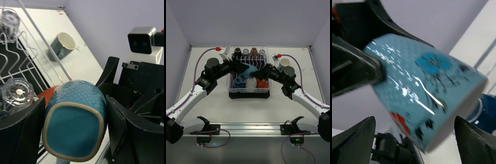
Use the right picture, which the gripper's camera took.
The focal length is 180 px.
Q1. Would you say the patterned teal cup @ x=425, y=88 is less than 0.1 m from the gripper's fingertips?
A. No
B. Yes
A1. B.

